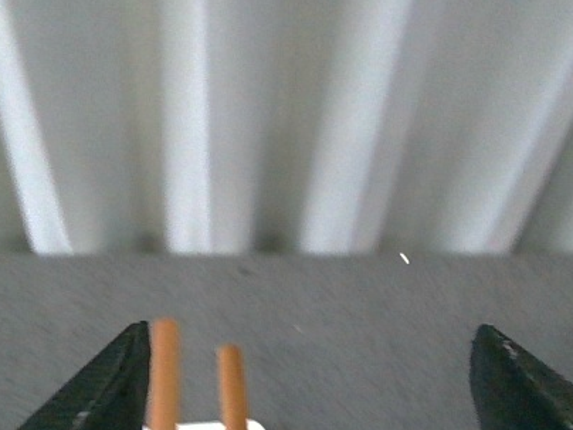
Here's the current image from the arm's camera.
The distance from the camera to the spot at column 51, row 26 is 0.42 m.
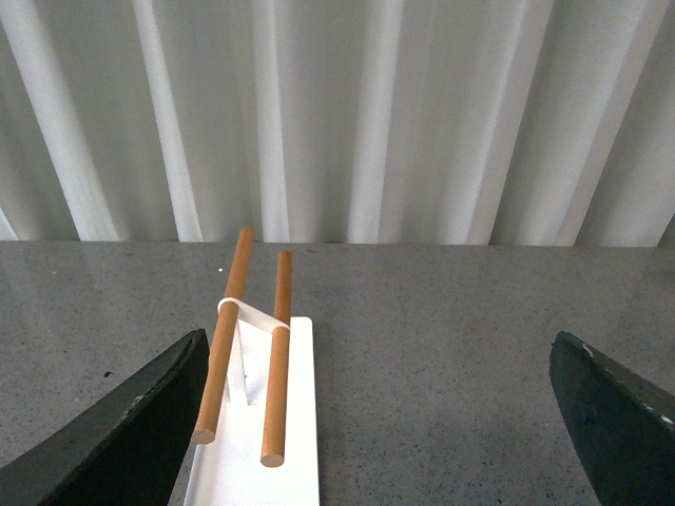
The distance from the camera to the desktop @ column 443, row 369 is 0.47 m.
